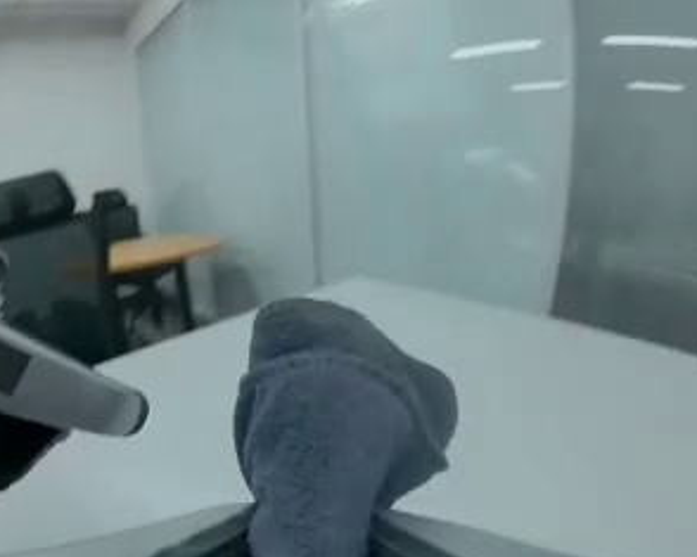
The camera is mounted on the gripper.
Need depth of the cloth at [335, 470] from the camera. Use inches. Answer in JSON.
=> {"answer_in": 3.3}
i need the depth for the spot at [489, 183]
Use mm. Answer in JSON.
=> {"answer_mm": 1191}
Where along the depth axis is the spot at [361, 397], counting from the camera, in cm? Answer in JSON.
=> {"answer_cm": 9.5}
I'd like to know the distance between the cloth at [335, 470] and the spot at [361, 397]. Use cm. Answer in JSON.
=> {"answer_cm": 2.1}
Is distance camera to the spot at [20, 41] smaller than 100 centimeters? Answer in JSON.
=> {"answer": false}
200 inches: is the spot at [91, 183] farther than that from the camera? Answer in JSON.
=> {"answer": false}
